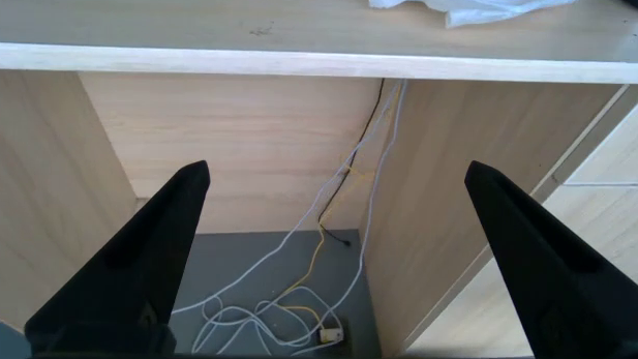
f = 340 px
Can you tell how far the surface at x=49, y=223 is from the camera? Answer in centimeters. 65.2cm
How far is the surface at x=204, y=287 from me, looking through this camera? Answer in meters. 1.066m
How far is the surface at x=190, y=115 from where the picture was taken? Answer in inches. 33.0in
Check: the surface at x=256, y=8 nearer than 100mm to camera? no
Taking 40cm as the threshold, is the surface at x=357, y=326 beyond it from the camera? yes
